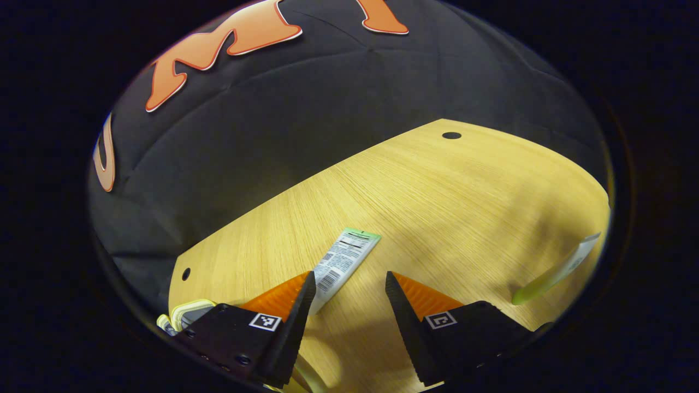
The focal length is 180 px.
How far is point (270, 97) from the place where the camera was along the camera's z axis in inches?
11.33

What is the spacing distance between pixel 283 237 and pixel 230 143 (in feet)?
0.86

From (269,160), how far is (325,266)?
1.003 ft

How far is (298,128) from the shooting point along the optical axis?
363 millimetres

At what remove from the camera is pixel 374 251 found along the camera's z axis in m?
0.23

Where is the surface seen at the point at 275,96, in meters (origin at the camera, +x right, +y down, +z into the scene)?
(-0.158, -0.251, 0.292)

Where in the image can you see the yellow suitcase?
(185, 314)

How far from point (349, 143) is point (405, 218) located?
29.2 cm

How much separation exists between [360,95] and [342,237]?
1.271ft

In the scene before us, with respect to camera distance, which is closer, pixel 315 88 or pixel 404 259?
pixel 404 259

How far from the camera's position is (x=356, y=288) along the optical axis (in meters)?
0.19

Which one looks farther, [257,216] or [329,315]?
[257,216]

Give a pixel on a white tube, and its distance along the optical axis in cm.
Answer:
(349, 257), 22.0 cm

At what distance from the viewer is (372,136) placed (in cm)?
46.7

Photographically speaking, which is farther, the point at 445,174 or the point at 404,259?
the point at 445,174

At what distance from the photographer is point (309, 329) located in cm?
15.3

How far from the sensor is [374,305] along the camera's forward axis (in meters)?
0.17

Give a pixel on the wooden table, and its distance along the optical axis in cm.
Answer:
(437, 191), 27.8 cm

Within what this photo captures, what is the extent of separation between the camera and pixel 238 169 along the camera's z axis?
1.149 feet

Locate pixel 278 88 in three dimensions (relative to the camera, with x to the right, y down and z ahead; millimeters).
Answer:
(-151, -272, 282)

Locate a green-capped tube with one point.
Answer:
(551, 273)
